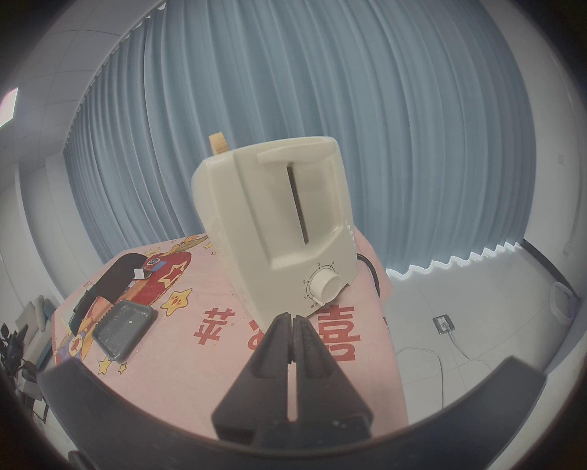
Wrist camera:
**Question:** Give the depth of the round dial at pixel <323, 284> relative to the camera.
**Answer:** approximately 12.4 cm

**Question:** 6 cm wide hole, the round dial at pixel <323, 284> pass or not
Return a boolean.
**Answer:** true

